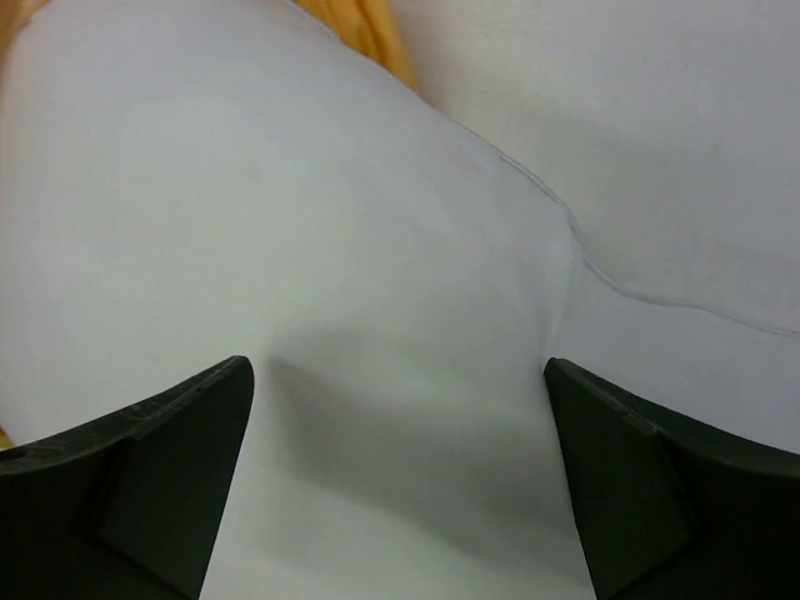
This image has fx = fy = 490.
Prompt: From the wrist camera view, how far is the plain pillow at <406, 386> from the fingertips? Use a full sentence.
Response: The straight-line distance between the gripper tips and the plain pillow at <406, 386> is 0.9 centimeters.

